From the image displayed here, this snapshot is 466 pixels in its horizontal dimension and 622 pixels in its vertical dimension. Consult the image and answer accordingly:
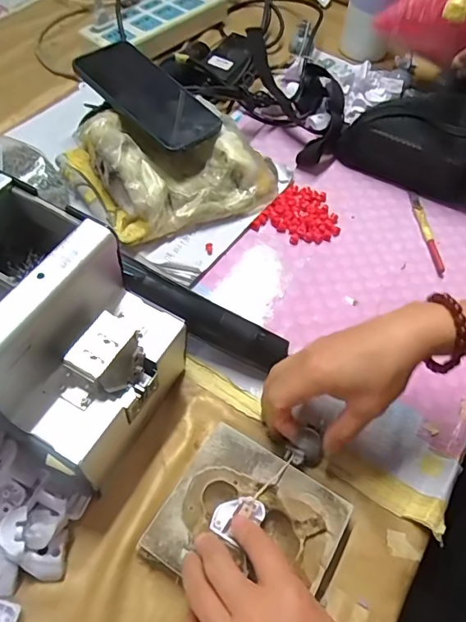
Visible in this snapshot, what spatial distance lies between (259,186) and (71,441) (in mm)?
342

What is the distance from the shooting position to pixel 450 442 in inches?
15.89

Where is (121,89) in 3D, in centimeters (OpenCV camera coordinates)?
(-12.9, -25.5, 55.5)

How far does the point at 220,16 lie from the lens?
85.6 centimetres

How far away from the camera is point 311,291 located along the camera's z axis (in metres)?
0.484

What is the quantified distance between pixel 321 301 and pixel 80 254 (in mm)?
254

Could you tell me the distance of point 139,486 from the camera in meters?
0.368

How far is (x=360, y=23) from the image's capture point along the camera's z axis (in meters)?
0.767

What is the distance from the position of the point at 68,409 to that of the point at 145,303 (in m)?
0.096

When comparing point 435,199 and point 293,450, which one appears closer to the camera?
point 293,450

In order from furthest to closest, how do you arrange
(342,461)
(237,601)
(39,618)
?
(342,461) → (39,618) → (237,601)

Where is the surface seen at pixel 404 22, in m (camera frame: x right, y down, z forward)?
(0.225, -0.379, 0.634)

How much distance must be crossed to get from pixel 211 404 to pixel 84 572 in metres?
0.151

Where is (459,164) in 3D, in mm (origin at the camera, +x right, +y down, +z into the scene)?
(247, -160, 527)

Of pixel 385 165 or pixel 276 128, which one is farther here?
pixel 276 128

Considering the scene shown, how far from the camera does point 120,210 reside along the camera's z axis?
0.486 meters

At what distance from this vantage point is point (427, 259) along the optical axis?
51.4 centimetres

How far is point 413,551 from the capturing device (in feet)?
1.168

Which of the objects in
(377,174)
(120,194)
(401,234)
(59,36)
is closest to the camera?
(120,194)

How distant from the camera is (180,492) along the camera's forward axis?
34.5 cm

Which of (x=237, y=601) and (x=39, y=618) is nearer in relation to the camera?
(x=237, y=601)

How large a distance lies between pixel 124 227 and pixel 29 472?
240 mm

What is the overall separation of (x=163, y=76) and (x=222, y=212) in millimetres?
189
